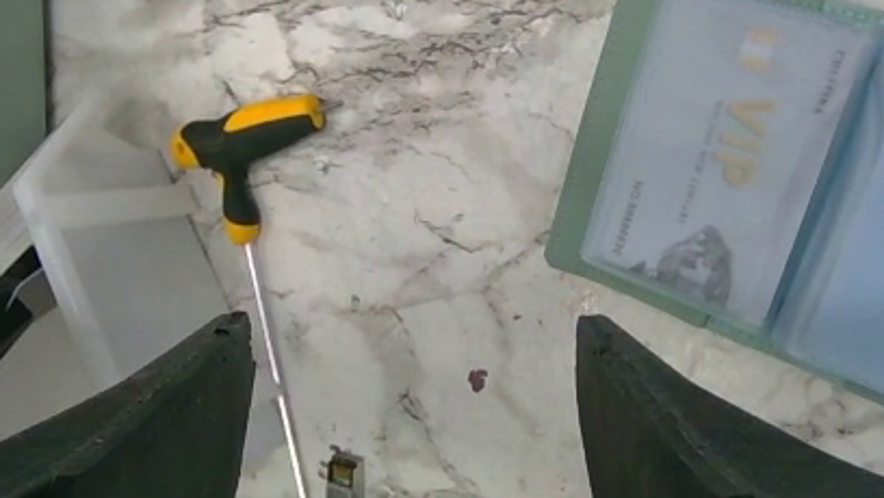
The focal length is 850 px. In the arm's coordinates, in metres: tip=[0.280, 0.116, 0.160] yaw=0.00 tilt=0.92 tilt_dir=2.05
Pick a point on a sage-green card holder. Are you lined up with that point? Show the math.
Sage-green card holder: pixel (878, 195)
Going straight down, the gripper lands at: (662, 250)
Gap right in the picture ≈ 0.061 m
Gap up in the picture ≈ 0.017 m
Picture right, in the arm's axes = (cos(yaw), sin(yaw)) = (cos(0.00), sin(0.00)) = (1.000, 0.000)
Picture up, in the arm's axes = (-sin(yaw), cos(yaw)) = (0.000, 1.000)
Move = gap right × picture right + gap up × picture up = 0.061 × (1.000, 0.000) + 0.017 × (0.000, 1.000) = (0.061, 0.017) m
New position = tip + move = (0.280, 0.116) + (0.061, 0.017) = (0.341, 0.133) m
Length of the move = √(0.061² + 0.017²) = 0.063 m
Lined up (within 0.02 m)? 0.063 ≥ 0.02, so no
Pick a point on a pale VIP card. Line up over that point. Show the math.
Pale VIP card: pixel (744, 85)
Going straight down, the gripper lands at: (662, 250)
Gap right in the picture ≈ 0.026 m
Gap up in the picture ≈ 0.050 m
Picture right, in the arm's axes = (cos(yaw), sin(yaw)) = (cos(0.00), sin(0.00)) = (1.000, 0.000)
Picture up, in the arm's axes = (-sin(yaw), cos(yaw)) = (0.000, 1.000)
Move = gap right × picture right + gap up × picture up = 0.026 × (1.000, 0.000) + 0.050 × (0.000, 1.000) = (0.026, 0.050) m
New position = tip + move = (0.280, 0.116) + (0.026, 0.050) = (0.306, 0.166) m
Length of the move = √(0.026² + 0.050²) = 0.056 m
Lined up before moving (within 0.02 m)? 0.056 ≥ 0.02, so no
